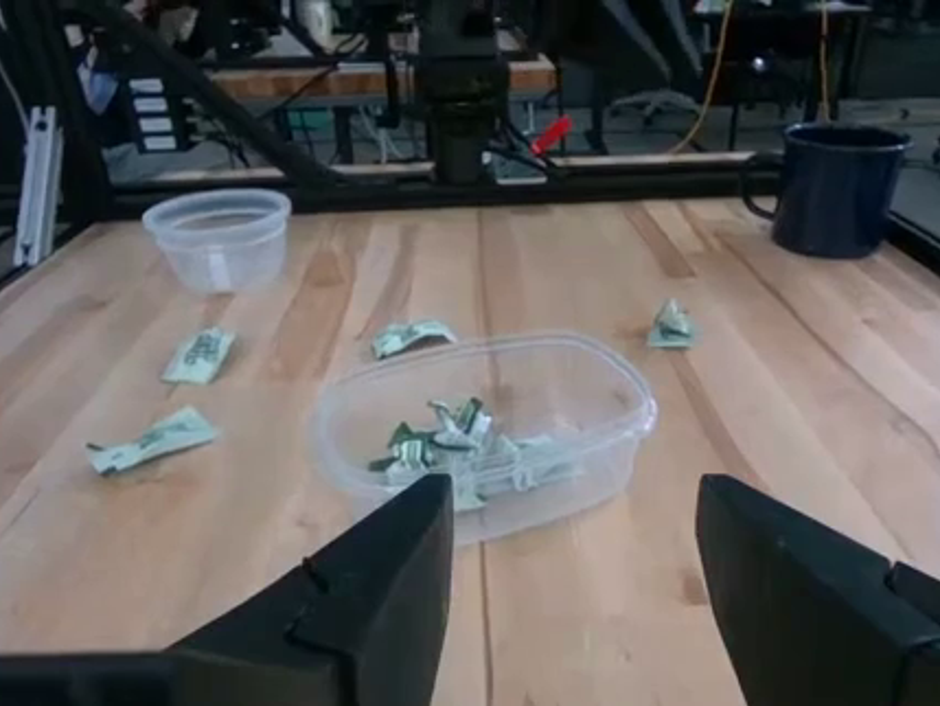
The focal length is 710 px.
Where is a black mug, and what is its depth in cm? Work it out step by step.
Location: (842, 161)
Edges: (802, 254), (833, 126)
Span in the image = sqrt((833 - 802)^2 + (254 - 126)^2) = 132 px
True span ≈ 11.0 cm
Distance from the camera = focal length * true span / span in the image = 710 * 11.0 / 132 = 59.2 cm
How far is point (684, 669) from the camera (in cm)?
25.0
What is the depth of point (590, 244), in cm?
60.9
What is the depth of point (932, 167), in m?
3.49
